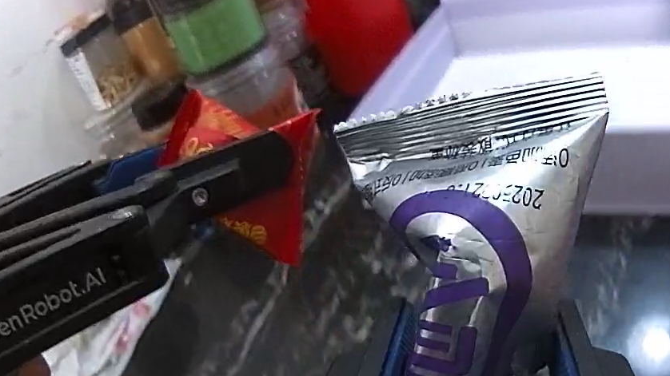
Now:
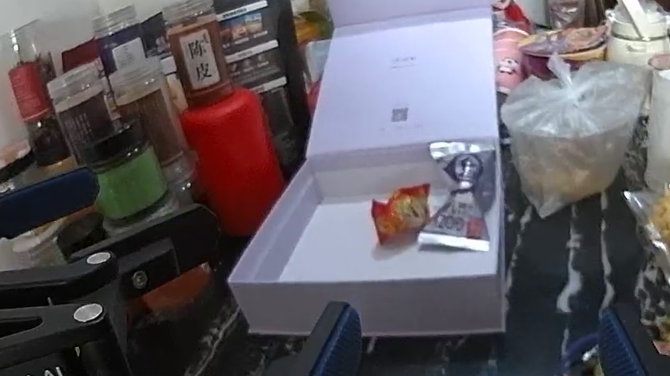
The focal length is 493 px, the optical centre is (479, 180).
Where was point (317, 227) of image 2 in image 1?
[455, 81]
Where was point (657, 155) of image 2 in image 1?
out of view
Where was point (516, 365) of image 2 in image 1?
out of view
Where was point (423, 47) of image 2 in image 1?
out of view
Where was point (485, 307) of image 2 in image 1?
out of view
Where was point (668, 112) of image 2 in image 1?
out of view
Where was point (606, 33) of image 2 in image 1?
out of view
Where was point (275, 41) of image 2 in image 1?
out of view
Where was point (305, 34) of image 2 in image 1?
out of view
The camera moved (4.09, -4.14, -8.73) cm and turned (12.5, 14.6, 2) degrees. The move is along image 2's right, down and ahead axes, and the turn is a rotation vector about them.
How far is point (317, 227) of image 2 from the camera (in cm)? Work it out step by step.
Same point in image 1: (455, 81)
Lens distortion: too large to triangulate
Depth: about 51.6 cm
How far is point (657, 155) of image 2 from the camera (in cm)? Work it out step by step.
Same point in image 1: out of view, so can't triangulate
Depth: about 49.2 cm
